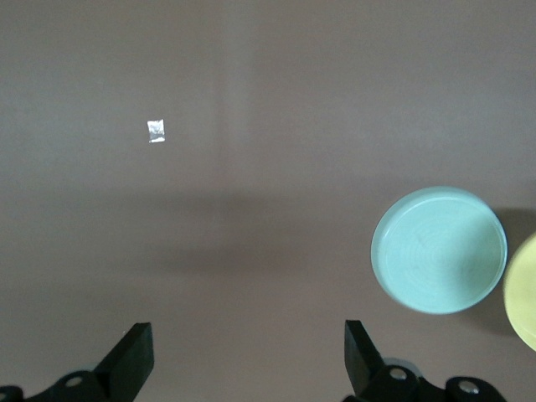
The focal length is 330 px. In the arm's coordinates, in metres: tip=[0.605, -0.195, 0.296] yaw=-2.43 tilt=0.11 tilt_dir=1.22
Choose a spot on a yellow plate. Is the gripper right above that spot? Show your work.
Yellow plate: pixel (517, 317)
Where the gripper would land: (284, 217)
Offset right in the picture ≈ 0.284 m
Offset up in the picture ≈ -0.112 m
Picture right, in the arm's axes = (cos(yaw), sin(yaw)) = (cos(-2.43), sin(-2.43)) = (-0.757, -0.653)
Picture up, in the arm's axes = (-sin(yaw), cos(yaw)) = (0.653, -0.757)
Move = offset right * picture right + offset up * picture up = 0.284 * (-0.757, -0.653) + (-0.112) * (0.653, -0.757) = (-0.288, -0.101) m
Target = tip + move = (0.605, -0.195) + (-0.288, -0.101) = (0.317, -0.296) m
Distance to move = sqrt((-0.288)^2 + (-0.101)^2) = 0.305 m
Lined up (within 0.02 m)? 0.305 >= 0.02, so no
